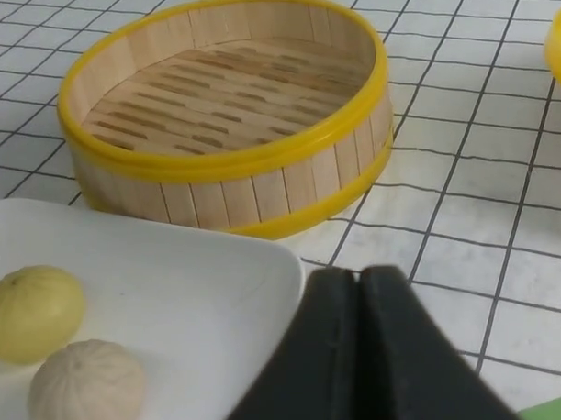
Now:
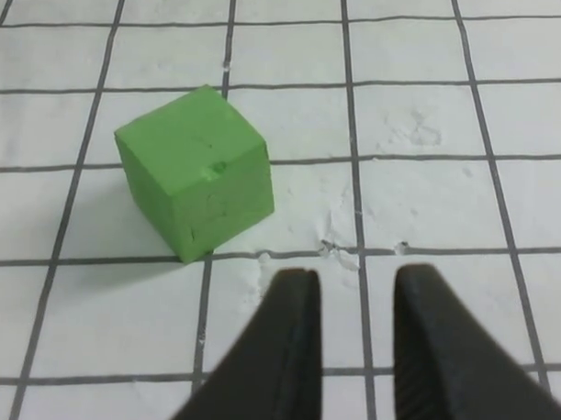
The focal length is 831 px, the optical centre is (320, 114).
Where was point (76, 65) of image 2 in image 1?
[465, 329]
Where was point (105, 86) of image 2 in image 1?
[486, 353]
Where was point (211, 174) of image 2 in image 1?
out of view
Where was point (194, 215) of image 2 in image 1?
out of view
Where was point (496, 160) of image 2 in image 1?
out of view
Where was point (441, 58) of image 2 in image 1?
out of view
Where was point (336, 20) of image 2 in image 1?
out of view
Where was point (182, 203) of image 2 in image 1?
out of view
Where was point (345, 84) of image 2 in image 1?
out of view
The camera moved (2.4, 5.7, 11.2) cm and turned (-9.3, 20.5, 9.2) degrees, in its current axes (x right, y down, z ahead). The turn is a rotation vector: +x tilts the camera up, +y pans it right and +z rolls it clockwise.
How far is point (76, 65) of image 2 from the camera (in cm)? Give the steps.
Same point in image 1: (465, 329)
Lens distortion: small
With the camera's turn undone = (465, 329) rotated by (9.3, -20.5, -9.2) degrees = (186, 187)
Disparity in y = 187 − 65 = 122 px
Pixels from centre = 187 − 114 = 73 px
Depth = (focal length × move down − pixels from centre × move ahead) ÷ disparity = (831 × 5.7 − 73 × 11.2) ÷ 122 = (4736.7 − 817.6) ÷ 122 = 3919.1 ÷ 122 = 32.1 cm
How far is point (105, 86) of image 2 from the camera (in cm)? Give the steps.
Same point in image 1: (486, 353)
Lens distortion: small
With the camera's turn undone = (486, 353) rotated by (9.3, -20.5, -9.2) degrees = (210, 205)
Disparity in y = 205 − 86 = 119 px
Pixels from centre = 205 − 114 = 91 px
Depth = (focal length × move down − pixels from centre × move ahead) ÷ disparity = (831 × 5.7 − 91 × 11.2) ÷ 119 = (4736.7 − 1019.2) ÷ 119 = 3717.5 ÷ 119 = 31.2 cm
